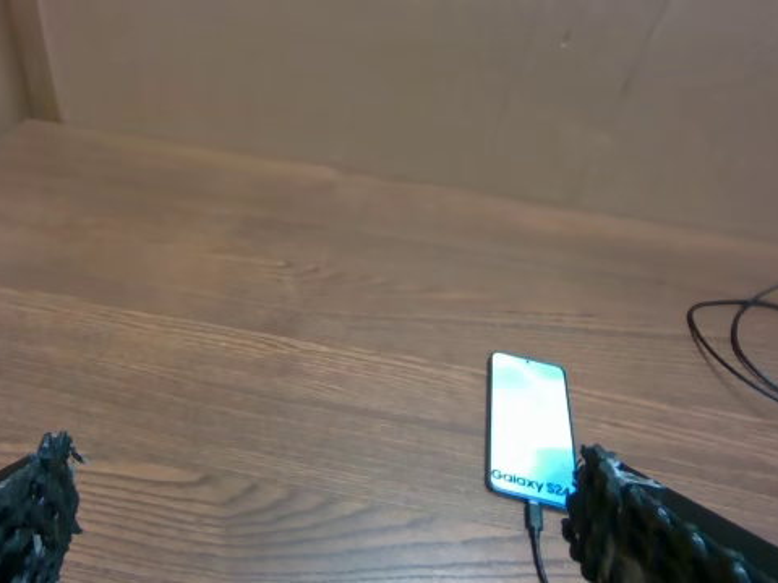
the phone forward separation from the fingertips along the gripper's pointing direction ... 0.27 metres.
